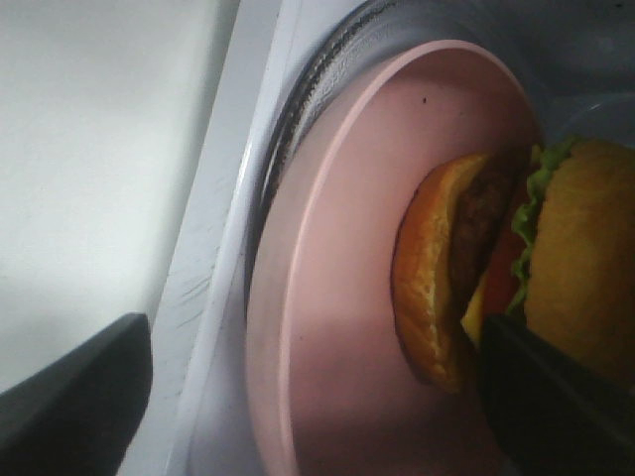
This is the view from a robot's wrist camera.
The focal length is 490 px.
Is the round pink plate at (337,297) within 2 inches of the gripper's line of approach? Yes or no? yes
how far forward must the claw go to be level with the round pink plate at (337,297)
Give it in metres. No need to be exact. 0.07 metres
